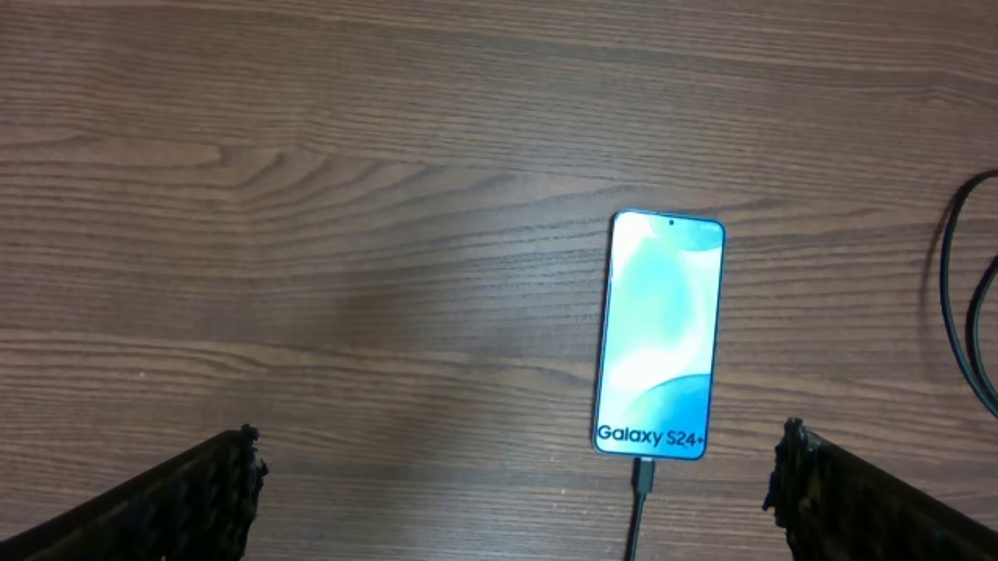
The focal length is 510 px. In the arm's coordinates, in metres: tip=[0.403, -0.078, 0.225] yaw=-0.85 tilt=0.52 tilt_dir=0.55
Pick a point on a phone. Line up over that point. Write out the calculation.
Phone: pixel (666, 248)
Going straight down, the gripper lands at: (463, 353)
Error right in the picture ~ 0.130 m
Error up in the picture ~ 0.068 m
Picture right, in the arm's axes = (cos(yaw), sin(yaw)) = (cos(-0.85), sin(-0.85)) = (0.660, -0.751)
Picture up, in the arm's axes = (-sin(yaw), cos(yaw)) = (0.751, 0.660)
Move = error right * picture right + error up * picture up = 0.130 * (0.660, -0.751) + 0.068 * (0.751, 0.660) = (0.137, -0.053) m
Goal = tip + move = (0.403, -0.078) + (0.137, -0.053) = (0.540, -0.131) m
Distance to move = sqrt(0.137**2 + (-0.053)**2) = 0.147 m
Lined up already (within 0.02 m)? 0.147 >= 0.02, so no
